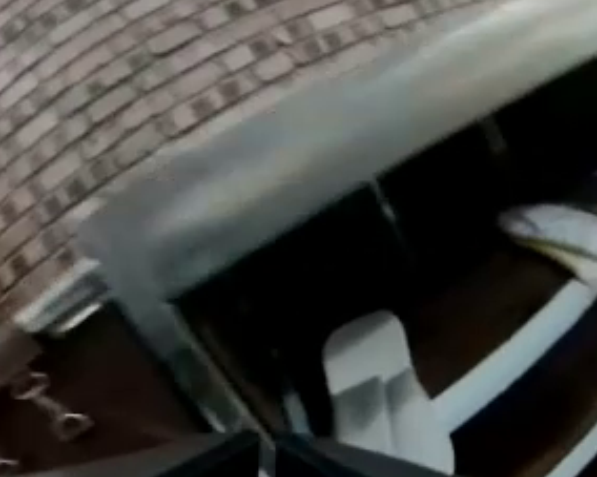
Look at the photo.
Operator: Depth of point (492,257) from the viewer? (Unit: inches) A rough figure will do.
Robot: 18 inches
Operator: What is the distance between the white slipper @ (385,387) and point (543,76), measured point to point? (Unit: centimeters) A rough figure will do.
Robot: 34 centimeters
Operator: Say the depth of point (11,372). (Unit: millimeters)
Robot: 166 millimeters
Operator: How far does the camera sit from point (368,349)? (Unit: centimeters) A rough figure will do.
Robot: 37 centimeters
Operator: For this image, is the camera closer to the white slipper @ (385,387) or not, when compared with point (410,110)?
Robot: no
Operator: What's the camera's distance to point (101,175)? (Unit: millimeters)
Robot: 642 millimeters
